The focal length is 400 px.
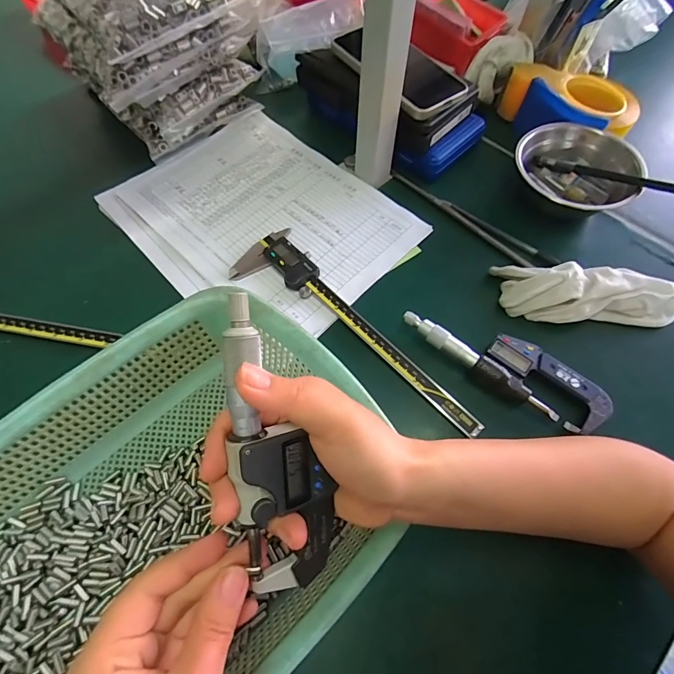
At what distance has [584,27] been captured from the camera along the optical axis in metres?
0.458

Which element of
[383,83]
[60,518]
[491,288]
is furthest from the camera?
[491,288]

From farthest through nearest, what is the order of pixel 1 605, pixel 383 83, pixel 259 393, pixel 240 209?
pixel 240 209 → pixel 383 83 → pixel 1 605 → pixel 259 393

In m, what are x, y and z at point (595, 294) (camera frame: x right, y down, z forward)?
(0.234, -0.038, 0.363)

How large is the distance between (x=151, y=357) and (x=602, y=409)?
1.192 ft

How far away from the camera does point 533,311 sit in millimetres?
379

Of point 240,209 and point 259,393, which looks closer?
point 259,393

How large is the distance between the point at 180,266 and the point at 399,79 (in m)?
0.277

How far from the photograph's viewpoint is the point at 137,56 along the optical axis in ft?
1.282

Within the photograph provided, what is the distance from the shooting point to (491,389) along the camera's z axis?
350 millimetres

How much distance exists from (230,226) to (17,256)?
365 millimetres

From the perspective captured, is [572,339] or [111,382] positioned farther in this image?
[572,339]

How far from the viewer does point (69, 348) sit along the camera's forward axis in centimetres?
37.5

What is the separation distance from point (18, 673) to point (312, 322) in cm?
30.7

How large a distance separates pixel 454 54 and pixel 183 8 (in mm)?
335

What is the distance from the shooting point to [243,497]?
19.8 cm

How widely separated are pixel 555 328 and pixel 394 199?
0.218m

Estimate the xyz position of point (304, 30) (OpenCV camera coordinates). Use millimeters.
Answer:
(-35, -327, 428)

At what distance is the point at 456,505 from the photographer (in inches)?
8.53

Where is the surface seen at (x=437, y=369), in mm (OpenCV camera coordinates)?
(95, 31, 378)

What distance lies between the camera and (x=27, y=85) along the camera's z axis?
740 mm

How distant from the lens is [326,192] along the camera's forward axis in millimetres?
459

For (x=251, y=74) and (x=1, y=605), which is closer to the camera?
(x=1, y=605)
